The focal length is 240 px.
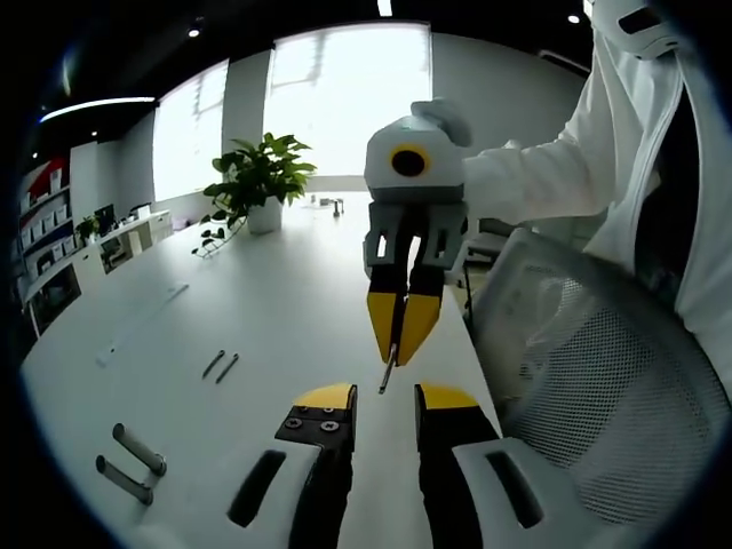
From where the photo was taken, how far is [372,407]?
8.61 inches

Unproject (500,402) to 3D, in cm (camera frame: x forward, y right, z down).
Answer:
(26.5, 15.9, 16.5)

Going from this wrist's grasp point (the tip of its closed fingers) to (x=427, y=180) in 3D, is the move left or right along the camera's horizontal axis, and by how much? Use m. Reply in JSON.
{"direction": "right", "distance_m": 0.029}

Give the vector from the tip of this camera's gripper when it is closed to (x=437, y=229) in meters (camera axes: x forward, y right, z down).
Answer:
(0.061, 0.039, -0.096)

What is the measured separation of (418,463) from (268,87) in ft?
10.22

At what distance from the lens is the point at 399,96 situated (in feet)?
6.26

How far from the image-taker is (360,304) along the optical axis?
39.1 cm

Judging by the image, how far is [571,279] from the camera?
0.712 ft

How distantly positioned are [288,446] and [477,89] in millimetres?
2783

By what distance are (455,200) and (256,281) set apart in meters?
0.42

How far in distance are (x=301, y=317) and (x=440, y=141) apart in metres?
0.31

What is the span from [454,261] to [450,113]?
0.11m

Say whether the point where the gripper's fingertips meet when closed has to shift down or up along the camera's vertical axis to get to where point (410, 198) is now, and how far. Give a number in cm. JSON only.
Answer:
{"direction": "up", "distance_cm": 12.3}

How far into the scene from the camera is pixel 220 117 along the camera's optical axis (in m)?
2.02

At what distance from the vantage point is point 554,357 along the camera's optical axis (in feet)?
0.71

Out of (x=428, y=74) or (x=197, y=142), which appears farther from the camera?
(x=197, y=142)

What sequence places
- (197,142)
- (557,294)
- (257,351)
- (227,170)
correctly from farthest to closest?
(197,142)
(227,170)
(257,351)
(557,294)

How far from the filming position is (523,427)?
8.28 inches

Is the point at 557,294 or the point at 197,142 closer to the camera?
the point at 557,294

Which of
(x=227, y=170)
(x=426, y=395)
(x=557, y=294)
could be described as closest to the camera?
(x=426, y=395)

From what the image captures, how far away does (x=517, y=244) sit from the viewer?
11.58 inches

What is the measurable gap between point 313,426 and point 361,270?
443 mm

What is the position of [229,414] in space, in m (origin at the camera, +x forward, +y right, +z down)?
(0.186, -0.160, 0.142)

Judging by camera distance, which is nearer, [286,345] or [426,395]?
[426,395]

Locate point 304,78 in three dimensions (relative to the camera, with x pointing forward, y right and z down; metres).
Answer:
(1.819, -0.820, -2.139)

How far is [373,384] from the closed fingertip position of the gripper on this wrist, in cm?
14.3

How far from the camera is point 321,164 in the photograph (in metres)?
2.27
